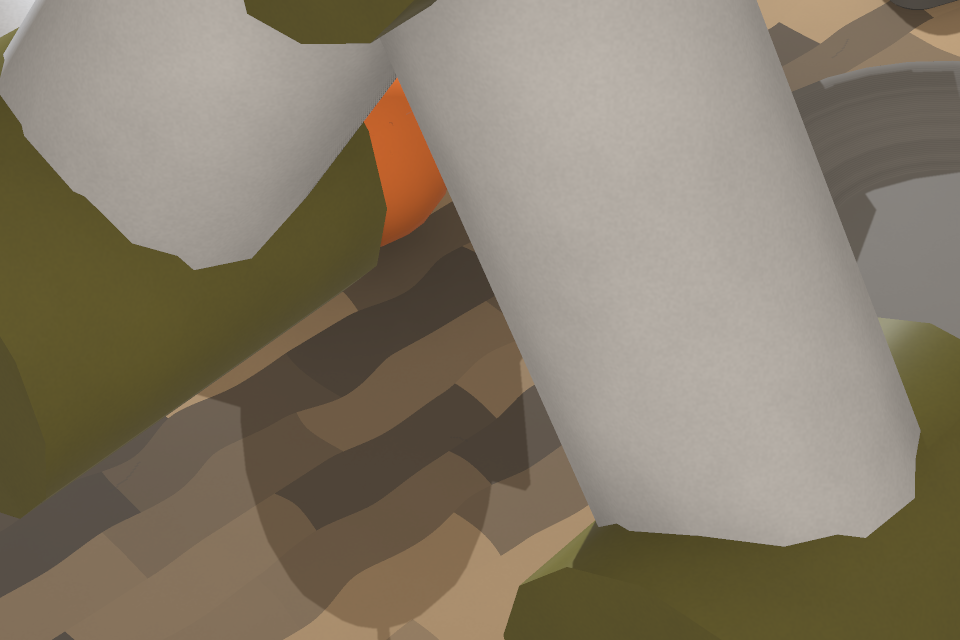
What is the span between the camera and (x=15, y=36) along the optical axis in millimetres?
398

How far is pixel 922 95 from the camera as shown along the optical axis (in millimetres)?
650

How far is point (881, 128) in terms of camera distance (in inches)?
25.39

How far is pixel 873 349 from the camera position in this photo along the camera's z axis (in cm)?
37.3

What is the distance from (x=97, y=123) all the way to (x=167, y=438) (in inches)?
8.22

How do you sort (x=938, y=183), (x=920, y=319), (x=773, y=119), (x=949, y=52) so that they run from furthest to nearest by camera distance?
(x=949, y=52) → (x=938, y=183) → (x=920, y=319) → (x=773, y=119)

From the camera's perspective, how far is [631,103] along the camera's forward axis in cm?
34.0

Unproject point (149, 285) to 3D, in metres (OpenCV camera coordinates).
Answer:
(-0.060, -0.006, 0.388)

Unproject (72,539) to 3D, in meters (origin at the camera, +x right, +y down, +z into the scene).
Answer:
(-0.104, 0.056, 0.544)

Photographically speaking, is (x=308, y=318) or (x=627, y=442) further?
(x=308, y=318)

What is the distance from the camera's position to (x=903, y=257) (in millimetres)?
612

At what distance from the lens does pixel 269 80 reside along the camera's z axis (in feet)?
1.185

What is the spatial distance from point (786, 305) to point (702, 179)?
0.027 m

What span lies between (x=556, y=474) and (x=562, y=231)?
216 mm

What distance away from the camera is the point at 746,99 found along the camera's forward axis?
349mm

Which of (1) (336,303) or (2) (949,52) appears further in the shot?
(2) (949,52)

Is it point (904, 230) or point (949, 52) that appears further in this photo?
point (949, 52)

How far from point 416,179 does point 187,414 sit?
0.091 m

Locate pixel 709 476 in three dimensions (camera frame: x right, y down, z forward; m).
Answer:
(0.039, 0.027, 0.363)

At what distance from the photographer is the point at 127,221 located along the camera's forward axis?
383mm

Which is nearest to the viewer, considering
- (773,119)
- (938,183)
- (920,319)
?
(773,119)

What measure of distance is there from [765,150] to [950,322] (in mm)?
255

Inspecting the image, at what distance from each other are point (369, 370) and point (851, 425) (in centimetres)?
24.1
